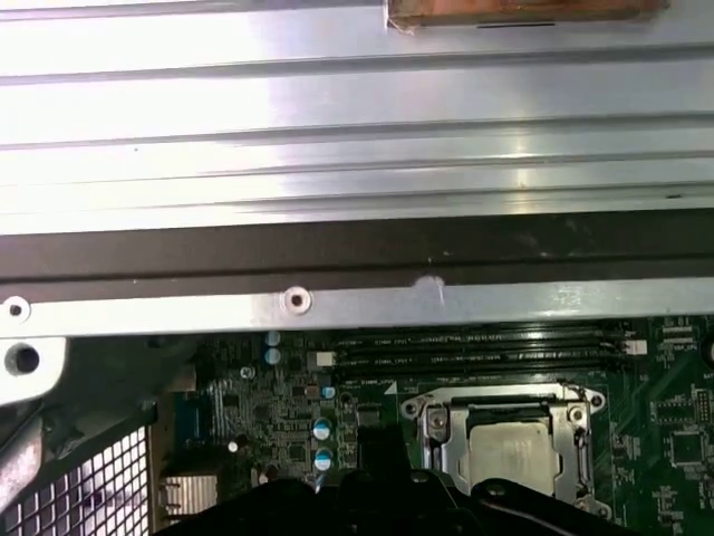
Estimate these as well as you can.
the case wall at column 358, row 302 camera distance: 3.0in
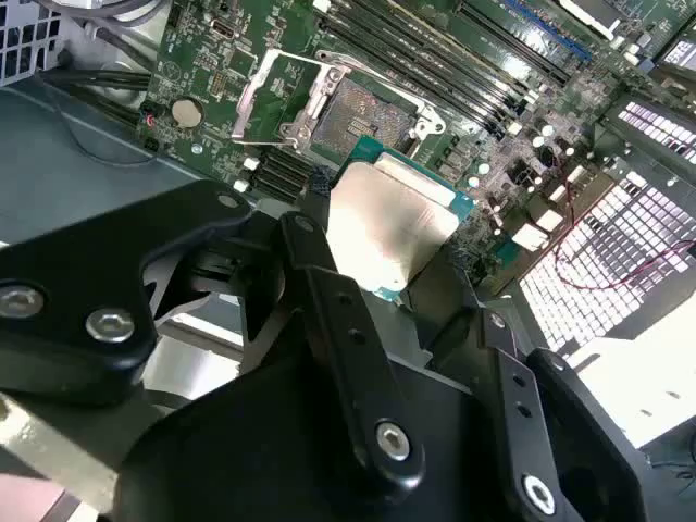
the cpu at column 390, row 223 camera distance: 5.8in
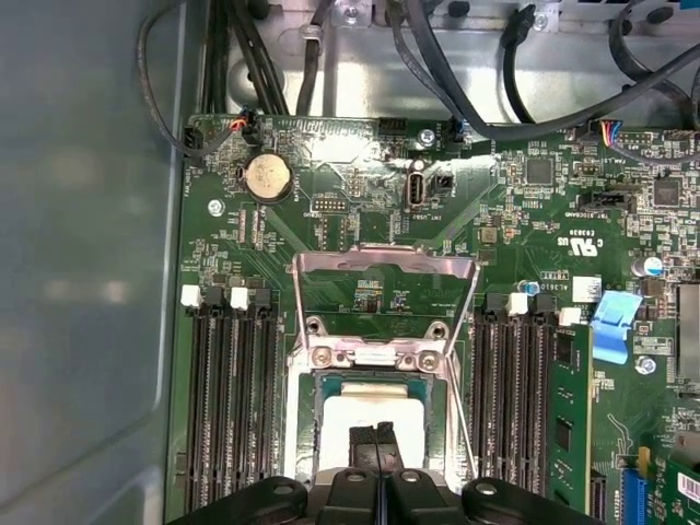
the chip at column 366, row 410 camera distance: 7.1in
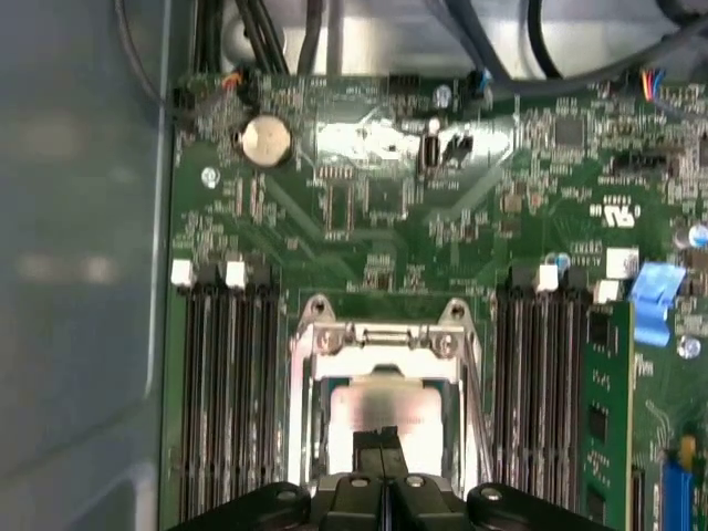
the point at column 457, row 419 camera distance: 6.8in
